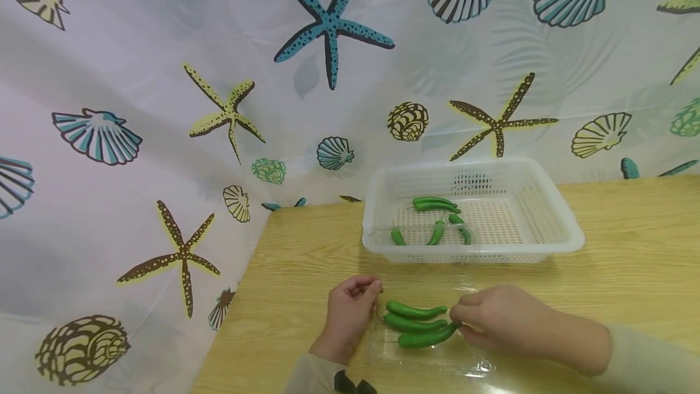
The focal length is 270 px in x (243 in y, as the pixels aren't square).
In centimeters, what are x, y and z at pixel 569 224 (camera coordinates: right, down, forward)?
(35.2, 4.9, 43.7)

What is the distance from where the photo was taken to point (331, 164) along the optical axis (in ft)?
2.12

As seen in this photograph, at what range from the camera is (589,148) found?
1.831ft

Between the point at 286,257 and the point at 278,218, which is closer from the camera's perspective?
the point at 286,257

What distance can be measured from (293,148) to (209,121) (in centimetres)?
18.6

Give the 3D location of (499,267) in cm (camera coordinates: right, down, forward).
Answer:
(28.2, 14.8, 51.3)

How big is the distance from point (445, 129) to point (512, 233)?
10.61 inches

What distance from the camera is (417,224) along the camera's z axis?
2.040ft

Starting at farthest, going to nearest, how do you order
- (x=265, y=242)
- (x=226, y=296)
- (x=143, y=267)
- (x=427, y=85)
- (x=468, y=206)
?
(x=265, y=242) → (x=468, y=206) → (x=226, y=296) → (x=427, y=85) → (x=143, y=267)

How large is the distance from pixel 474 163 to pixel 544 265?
0.26 m

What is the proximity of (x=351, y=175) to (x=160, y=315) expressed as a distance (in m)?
0.47

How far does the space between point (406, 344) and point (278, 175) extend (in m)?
0.49

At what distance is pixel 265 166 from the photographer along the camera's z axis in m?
0.67

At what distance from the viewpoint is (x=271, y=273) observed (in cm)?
61.5

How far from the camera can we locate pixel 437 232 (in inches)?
22.89

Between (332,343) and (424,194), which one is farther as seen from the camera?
(424,194)

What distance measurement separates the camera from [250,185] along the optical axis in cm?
66.9

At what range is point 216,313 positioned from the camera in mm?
544

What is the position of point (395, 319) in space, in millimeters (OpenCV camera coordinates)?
(80, 232, 465)

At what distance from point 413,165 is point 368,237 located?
0.766 feet

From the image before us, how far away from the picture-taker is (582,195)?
594mm

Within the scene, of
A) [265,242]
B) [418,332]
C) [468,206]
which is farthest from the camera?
[265,242]

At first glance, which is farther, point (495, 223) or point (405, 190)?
point (405, 190)
